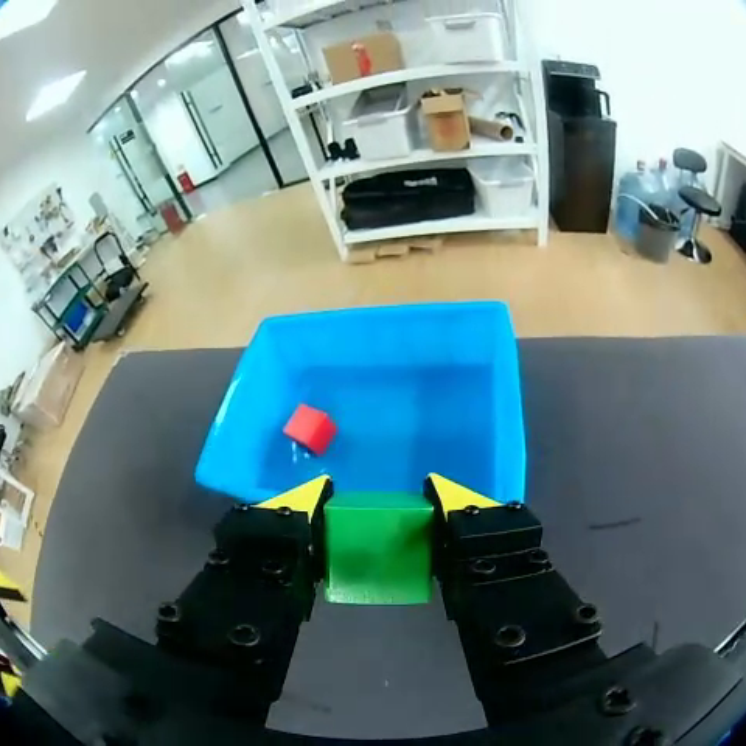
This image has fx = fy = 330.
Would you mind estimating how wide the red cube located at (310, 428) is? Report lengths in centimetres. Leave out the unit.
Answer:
3.9
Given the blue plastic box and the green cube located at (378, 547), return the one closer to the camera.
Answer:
green cube
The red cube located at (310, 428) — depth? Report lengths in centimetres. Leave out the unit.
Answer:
26.1
